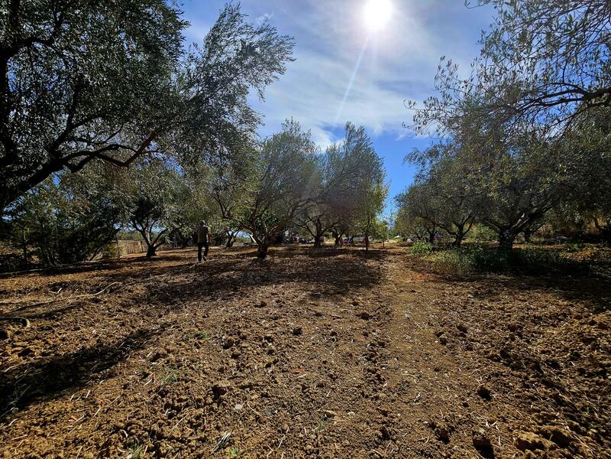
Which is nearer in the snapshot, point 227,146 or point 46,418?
point 46,418

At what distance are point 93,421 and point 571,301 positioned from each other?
6.91m

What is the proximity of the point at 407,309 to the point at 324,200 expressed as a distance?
27.8 ft

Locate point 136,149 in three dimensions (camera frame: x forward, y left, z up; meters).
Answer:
(6.32, 4.17, 1.97)

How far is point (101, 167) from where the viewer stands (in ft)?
23.0

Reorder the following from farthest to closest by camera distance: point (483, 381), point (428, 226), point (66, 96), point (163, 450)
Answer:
point (428, 226) → point (66, 96) → point (483, 381) → point (163, 450)

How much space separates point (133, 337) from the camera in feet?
11.5

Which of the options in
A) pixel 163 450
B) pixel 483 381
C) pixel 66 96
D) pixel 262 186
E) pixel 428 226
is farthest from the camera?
pixel 428 226

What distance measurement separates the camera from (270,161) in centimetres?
1199

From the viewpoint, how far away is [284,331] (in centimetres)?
368

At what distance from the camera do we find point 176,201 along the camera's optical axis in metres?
14.4

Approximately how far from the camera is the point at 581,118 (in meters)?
4.62

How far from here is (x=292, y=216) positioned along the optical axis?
471 inches

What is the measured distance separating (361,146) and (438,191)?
5480 millimetres

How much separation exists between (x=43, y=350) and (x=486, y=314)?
6.26 m

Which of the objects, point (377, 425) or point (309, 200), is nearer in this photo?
point (377, 425)

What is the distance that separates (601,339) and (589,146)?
192 inches

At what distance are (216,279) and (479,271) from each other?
320 inches

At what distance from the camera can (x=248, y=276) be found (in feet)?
25.4

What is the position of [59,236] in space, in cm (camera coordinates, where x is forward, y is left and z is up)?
(1123, 1075, -32)

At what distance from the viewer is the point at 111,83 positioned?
13.3ft

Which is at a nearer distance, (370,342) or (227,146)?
(370,342)

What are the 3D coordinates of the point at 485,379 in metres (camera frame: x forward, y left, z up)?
(2.64, -1.85, -1.55)
